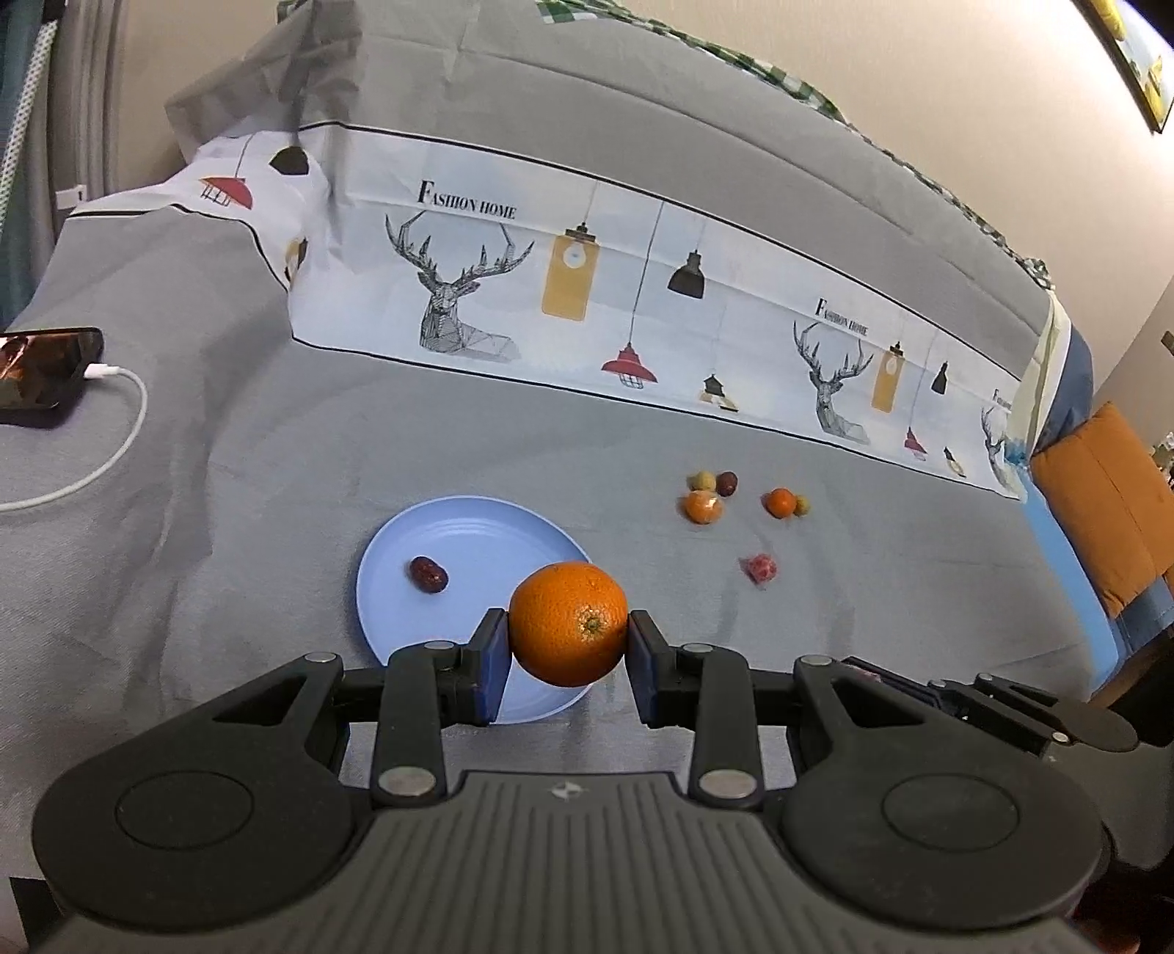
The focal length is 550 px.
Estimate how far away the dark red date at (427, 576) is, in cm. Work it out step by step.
True size: about 3.4 cm
Edge pixels: (408, 562), (444, 588)
Apparent size = sqrt((444 - 408)^2 + (588 - 562)^2) = 44 px
Distance from the camera = focal length * true size / apparent size = 550 * 3.4 / 44 = 42.5 cm
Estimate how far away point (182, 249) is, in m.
0.336
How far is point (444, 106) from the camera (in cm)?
52.5
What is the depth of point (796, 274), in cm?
74.8
